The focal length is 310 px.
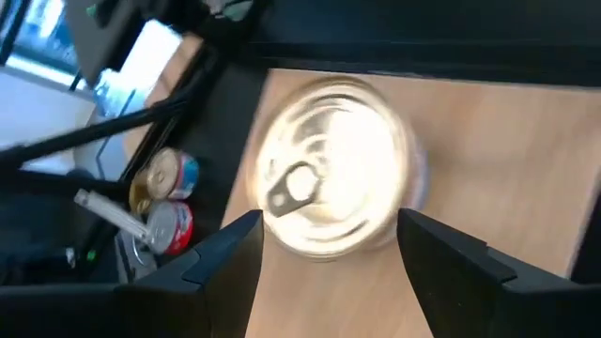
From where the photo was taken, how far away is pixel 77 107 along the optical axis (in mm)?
2864

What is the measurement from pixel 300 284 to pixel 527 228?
121mm

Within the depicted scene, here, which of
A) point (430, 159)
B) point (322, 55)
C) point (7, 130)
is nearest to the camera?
point (430, 159)

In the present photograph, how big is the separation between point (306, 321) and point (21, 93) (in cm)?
343.9

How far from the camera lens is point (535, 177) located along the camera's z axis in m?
0.13

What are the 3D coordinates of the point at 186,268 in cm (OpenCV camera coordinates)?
(-2.5, 2.1, 6.4)

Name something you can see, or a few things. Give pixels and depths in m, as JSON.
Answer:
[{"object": "can", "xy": [329, 163], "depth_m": 0.142}]

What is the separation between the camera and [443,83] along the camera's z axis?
155 millimetres

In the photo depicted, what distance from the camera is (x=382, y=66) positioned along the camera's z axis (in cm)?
34.6

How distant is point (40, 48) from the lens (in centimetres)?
252.9

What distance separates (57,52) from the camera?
259.7 centimetres

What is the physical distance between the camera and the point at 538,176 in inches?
4.98

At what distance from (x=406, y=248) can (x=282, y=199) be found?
6.9 centimetres

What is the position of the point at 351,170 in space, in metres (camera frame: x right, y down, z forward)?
(0.021, 0.000, 0.136)

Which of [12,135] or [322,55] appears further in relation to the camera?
[12,135]

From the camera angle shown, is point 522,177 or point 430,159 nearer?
point 522,177

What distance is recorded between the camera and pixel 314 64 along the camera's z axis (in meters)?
0.41

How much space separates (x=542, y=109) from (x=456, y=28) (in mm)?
216
